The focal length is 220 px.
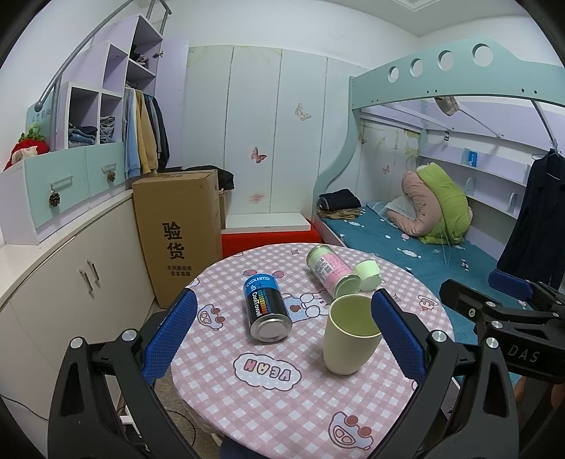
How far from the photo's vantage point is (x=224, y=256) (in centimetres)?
152.0

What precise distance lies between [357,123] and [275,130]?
740 millimetres

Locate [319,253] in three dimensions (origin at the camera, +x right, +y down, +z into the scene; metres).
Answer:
(0.082, 0.052, 0.477)

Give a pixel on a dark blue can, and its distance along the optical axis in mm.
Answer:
(266, 307), 309 mm

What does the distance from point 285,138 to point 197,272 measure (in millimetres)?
1229

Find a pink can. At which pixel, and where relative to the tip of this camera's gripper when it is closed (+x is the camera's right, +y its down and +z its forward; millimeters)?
(332, 270), offset (98, 44, 286)

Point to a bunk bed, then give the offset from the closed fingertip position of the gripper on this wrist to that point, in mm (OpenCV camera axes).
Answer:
[405, 240], offset (888, 39, 1267)

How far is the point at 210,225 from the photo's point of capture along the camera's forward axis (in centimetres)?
110.4

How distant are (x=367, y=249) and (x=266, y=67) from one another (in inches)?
62.39

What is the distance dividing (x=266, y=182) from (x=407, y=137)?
1.52m

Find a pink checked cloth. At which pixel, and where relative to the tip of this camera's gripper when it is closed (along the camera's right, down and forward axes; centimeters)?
[283, 395], offset (0.1, 18.5, 9.8)

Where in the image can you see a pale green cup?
(351,334)

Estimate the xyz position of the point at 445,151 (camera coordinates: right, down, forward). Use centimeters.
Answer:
(155.4, -75.2, 155.6)

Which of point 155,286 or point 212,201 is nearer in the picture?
point 212,201

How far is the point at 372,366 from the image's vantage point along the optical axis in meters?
0.27

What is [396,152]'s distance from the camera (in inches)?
73.52

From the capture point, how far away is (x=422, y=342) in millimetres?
62

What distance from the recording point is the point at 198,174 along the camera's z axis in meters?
1.10

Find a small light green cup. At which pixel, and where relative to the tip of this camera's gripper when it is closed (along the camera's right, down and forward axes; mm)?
(366,274), offset (177, 59, 298)

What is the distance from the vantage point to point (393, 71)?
103.7 cm

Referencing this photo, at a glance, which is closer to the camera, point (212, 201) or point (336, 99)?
point (212, 201)

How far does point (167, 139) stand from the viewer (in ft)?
4.67

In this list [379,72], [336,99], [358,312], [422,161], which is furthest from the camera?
[422,161]
